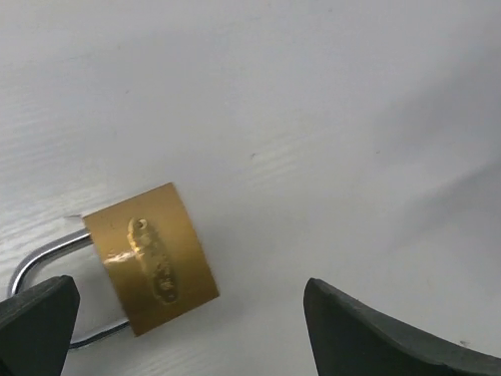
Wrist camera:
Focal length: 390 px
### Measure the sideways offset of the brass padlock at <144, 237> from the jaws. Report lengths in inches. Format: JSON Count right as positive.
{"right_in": -1.0}

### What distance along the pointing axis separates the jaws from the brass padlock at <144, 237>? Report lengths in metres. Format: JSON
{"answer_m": 0.043}

